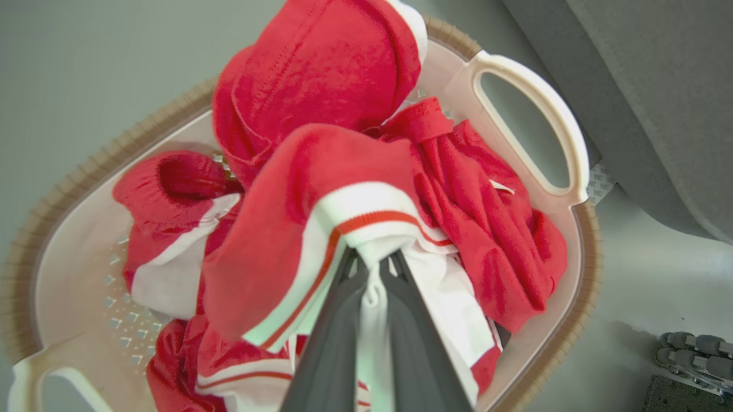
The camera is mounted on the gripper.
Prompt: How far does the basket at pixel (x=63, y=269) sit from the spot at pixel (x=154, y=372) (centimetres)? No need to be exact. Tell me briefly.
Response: Close to 8 cm.

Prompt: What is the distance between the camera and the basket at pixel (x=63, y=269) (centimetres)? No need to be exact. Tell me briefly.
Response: I'd estimate 13 cm.

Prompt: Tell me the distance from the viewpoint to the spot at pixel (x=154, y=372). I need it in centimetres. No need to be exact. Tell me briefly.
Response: The depth is 16 cm.

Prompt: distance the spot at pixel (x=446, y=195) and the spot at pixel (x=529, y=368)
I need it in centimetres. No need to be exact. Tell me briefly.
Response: The distance is about 12 cm.

